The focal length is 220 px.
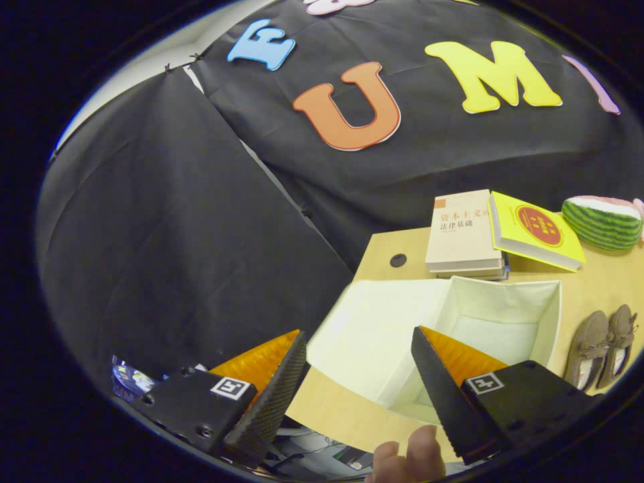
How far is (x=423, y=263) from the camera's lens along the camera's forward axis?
1.858ft

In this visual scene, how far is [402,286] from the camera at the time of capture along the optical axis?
1.586ft

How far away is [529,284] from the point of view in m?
0.203

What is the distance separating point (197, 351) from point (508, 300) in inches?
36.32

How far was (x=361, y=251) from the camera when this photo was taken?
921mm

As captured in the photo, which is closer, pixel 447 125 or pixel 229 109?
pixel 447 125

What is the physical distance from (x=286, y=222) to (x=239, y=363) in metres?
0.786

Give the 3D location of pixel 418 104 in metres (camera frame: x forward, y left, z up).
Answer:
(0.426, -0.241, 0.434)

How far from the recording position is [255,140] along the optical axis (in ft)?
2.418

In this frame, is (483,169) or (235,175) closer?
(483,169)

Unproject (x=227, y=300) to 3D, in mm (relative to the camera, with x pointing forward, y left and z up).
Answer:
(693, 344, -235)

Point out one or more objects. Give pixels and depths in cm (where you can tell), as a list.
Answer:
- white storage box (496, 322): 29.5 cm
- watermelon plush (603, 223)

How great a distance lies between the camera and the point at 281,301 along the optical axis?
0.805 m

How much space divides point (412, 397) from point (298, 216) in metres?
0.811

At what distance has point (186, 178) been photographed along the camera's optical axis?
2.043ft

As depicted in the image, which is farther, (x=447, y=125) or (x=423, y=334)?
(x=447, y=125)

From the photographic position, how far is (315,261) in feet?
2.998

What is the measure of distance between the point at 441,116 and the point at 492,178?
26.4 centimetres
